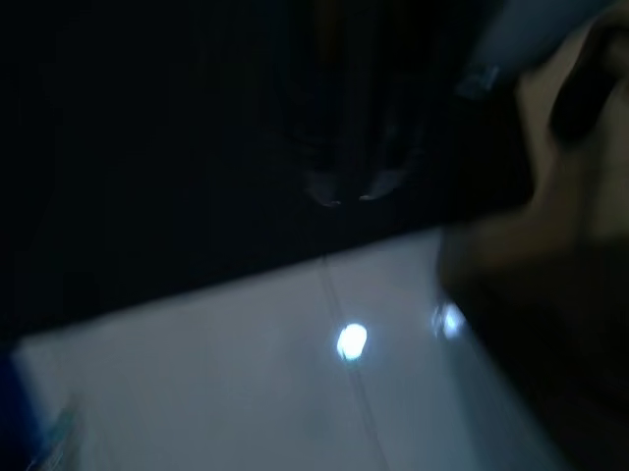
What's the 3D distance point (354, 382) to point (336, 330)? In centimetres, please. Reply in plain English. A string stretched from point (354, 382) to point (336, 330) would measure 10 cm.
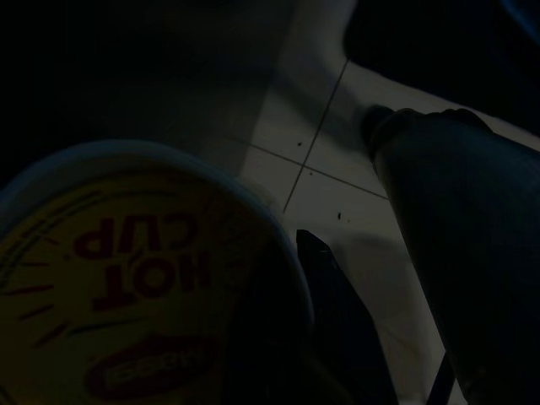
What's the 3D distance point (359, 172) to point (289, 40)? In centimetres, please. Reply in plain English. A string stretched from point (359, 172) to point (289, 40) would measure 27 cm.
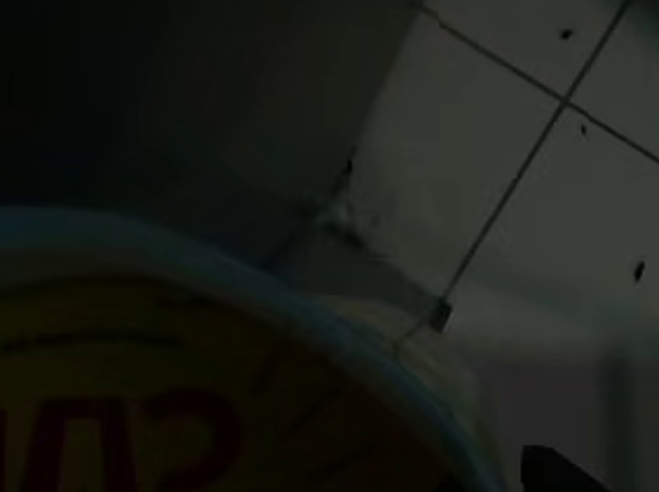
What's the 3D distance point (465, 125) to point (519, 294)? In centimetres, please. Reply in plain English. A string stretched from point (465, 125) to point (519, 294) would measure 12 cm.
